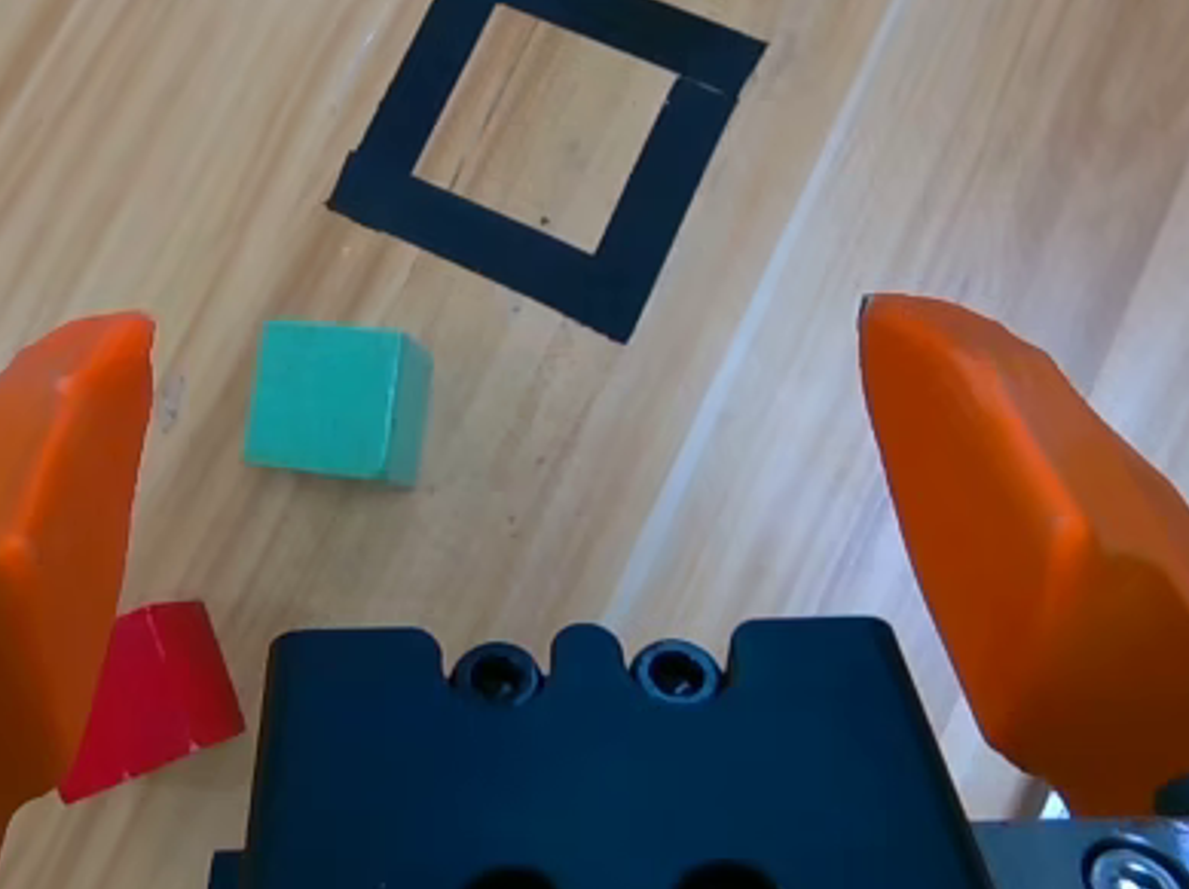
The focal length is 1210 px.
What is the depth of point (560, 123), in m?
0.368
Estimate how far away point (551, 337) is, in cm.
35.4
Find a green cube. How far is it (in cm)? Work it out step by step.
Position in the image: (343, 392)
Endpoints: (255, 390), (425, 411)
Span in pixels = sqrt((425 - 255)**2 + (411 - 390)**2) = 171 px
Physical span ~ 4.8 cm
Distance = focal length * physical span / span in pixels = 1210 * 4.8 / 171 = 34.0 cm
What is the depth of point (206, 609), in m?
0.357
